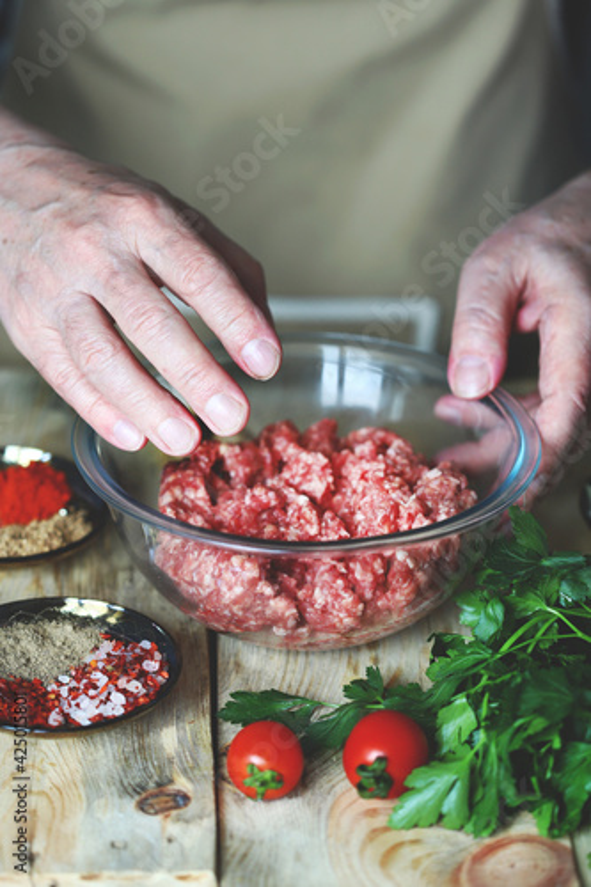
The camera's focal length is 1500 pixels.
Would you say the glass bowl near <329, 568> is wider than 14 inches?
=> no
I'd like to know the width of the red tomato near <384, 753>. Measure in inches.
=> 1.4 inches
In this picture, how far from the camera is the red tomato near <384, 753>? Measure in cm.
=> 60.7 centimetres
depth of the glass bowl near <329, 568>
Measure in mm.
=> 659 millimetres
